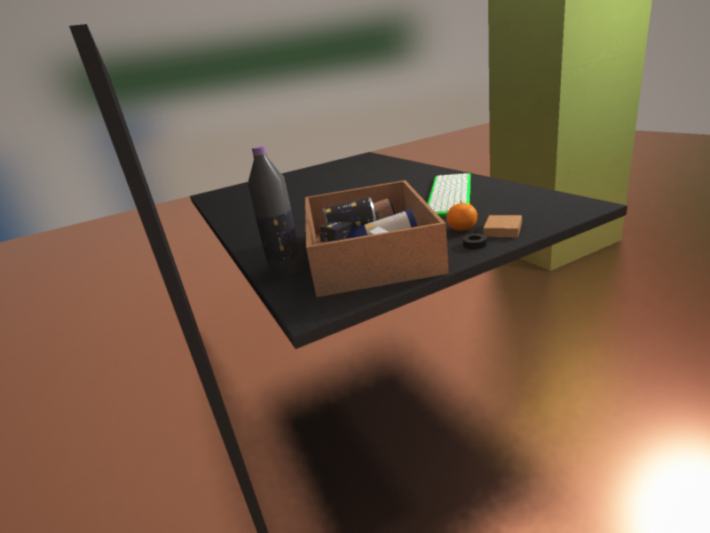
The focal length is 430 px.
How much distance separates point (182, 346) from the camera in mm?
2123

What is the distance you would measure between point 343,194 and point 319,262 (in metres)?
0.403

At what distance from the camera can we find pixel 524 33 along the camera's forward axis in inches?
77.34

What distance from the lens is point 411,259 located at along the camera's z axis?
0.945m

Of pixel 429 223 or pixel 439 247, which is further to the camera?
pixel 429 223

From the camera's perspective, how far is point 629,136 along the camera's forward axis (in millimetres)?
2206

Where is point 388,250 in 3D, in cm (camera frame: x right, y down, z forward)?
(7.2, -3.3, 93.1)

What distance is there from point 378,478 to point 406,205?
2.685 feet

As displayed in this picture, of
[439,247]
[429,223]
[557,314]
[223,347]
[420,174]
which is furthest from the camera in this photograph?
[223,347]

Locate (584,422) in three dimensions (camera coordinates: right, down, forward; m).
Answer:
(0.728, 0.494, 1.372)

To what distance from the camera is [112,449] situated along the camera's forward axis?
5.108ft

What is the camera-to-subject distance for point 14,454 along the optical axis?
1.608 m

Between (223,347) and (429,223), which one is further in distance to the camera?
(223,347)

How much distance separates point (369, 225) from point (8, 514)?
1473 millimetres

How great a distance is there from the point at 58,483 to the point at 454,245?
4.976 ft

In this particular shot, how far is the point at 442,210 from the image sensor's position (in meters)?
1.307

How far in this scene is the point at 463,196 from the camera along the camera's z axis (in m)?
1.393

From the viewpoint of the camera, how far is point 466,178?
1.574 meters

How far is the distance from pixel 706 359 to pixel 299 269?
1.497 m

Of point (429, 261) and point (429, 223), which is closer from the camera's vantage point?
point (429, 261)

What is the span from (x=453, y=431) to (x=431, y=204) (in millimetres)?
739

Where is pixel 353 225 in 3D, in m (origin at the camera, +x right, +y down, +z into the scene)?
(-0.003, -0.100, 1.048)

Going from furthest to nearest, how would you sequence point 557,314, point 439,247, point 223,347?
point 223,347 → point 557,314 → point 439,247
